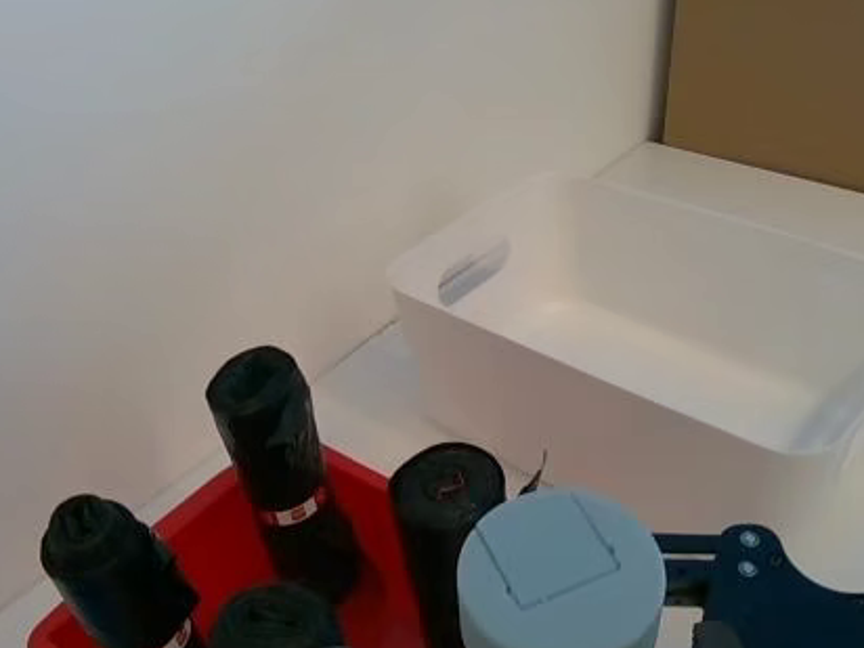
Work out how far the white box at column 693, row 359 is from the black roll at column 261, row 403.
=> 364 mm.
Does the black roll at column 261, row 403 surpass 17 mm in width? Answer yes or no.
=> Yes.
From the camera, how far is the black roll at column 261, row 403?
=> 367 mm.
